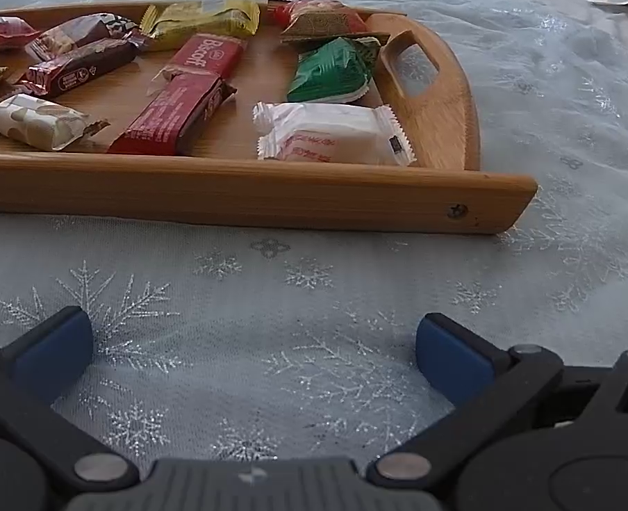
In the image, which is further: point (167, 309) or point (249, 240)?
point (249, 240)

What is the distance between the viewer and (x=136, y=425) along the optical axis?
4.80 inches

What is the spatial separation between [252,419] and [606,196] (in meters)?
0.19

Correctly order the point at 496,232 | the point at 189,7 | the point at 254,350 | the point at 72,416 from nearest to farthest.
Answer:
the point at 72,416
the point at 254,350
the point at 496,232
the point at 189,7

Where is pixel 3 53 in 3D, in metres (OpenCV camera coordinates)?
(-0.222, -0.141, 0.302)

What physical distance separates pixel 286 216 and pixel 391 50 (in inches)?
7.26

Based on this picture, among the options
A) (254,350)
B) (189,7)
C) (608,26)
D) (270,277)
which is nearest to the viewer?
(254,350)

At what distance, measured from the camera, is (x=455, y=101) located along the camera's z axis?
220mm

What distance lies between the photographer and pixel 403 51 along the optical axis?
32.0 centimetres

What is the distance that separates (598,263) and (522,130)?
0.11 m

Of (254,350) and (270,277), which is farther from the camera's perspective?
(270,277)

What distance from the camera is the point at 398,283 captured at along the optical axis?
0.560ft

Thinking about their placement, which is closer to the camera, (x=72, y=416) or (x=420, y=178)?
(x=72, y=416)

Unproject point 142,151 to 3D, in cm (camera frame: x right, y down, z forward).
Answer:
(-6.8, -4.1, 19.5)

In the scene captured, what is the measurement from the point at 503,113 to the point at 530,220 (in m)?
0.10

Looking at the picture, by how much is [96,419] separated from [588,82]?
0.38 metres

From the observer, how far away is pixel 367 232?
0.624ft

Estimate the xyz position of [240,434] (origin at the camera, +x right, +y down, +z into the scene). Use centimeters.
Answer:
(-1.8, 4.5, 12.4)

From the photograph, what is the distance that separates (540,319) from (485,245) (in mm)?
40

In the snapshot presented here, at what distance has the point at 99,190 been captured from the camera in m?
0.17

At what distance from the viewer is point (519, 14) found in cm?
47.2

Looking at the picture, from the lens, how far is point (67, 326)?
118 mm

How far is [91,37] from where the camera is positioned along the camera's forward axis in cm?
30.2
